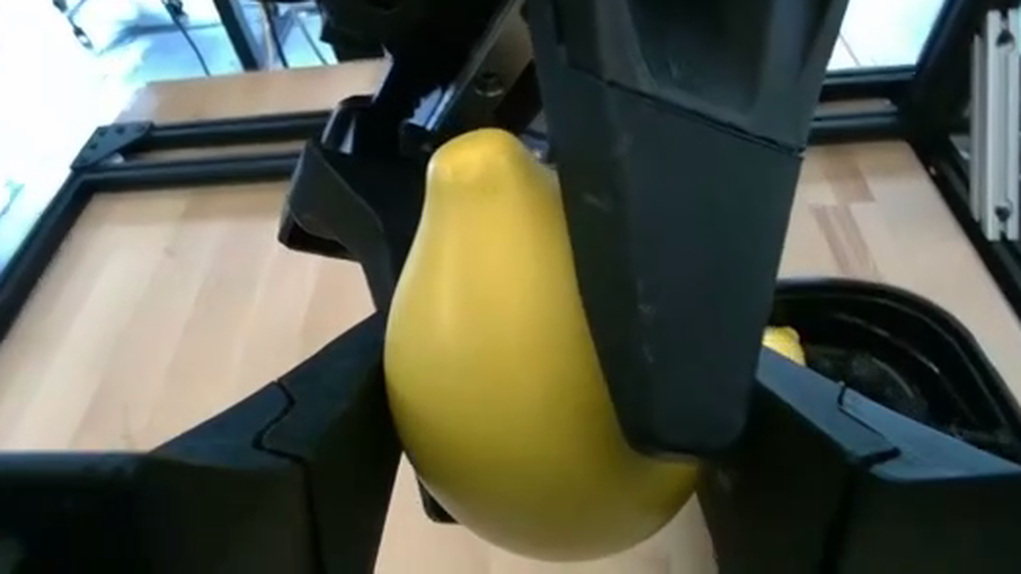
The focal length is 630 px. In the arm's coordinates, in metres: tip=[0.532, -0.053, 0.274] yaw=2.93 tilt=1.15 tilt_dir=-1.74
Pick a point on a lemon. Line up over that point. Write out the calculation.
Lemon: at (518, 362)
Going straight down, the gripper lands at: (542, 338)
Error right in the picture ~ -0.003 m
Error up in the picture ~ -0.022 m
Picture right, in the arm's axes = (cos(yaw), sin(yaw)) = (cos(2.93), sin(2.93)) = (-0.978, 0.210)
Picture up, in the arm's axes = (-sin(yaw), cos(yaw)) = (-0.210, -0.978)
Move = error right * picture right + error up * picture up = -0.003 * (-0.978, 0.210) + (-0.022) * (-0.210, -0.978) = (0.008, 0.021) m
Target = tip + move = (0.532, -0.053) + (0.008, 0.021) = (0.540, -0.032) m
Distance to move = sqrt(0.008**2 + 0.021**2) = 0.022 m
Lined up to begin with (within 0.02 m)? 0.022 >= 0.02, so no
